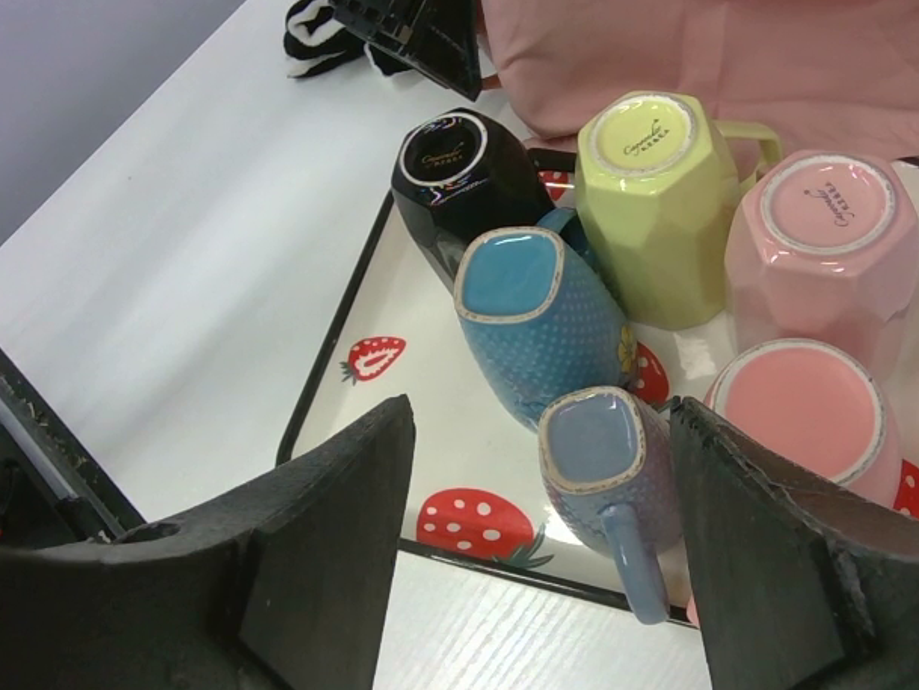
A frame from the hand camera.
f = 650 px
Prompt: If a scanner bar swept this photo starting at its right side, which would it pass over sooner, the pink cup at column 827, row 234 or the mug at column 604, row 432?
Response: The pink cup.

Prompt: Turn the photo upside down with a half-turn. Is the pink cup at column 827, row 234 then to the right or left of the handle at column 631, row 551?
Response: Left.

